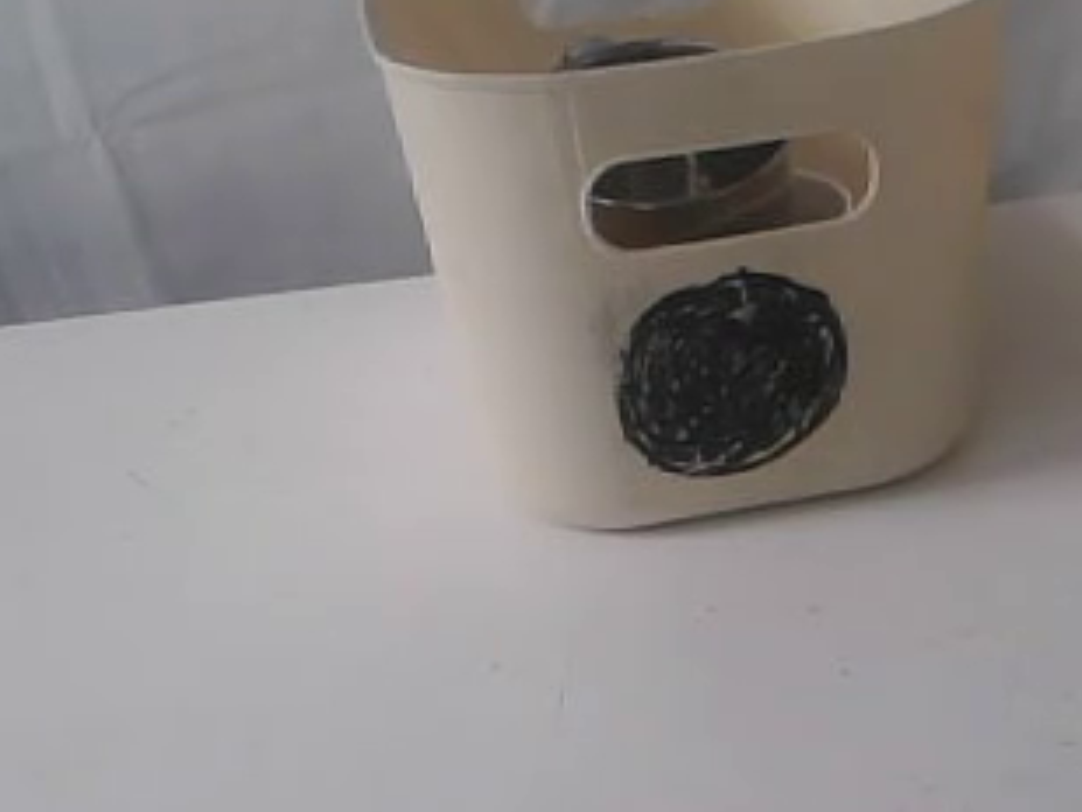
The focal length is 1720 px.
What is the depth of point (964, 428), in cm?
54.4
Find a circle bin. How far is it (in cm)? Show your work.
Position in the image: (691, 365)
Edges: (429, 227), (988, 151)
Span in the image = sqrt((988 - 429)^2 + (227 - 151)^2) = 564 px
Actual span ≈ 15.6 cm
Depth = focal length * actual span / span in the image = 1720 * 15.6 / 564 = 47.6 cm
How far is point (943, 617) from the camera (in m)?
0.473
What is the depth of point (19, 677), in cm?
49.1
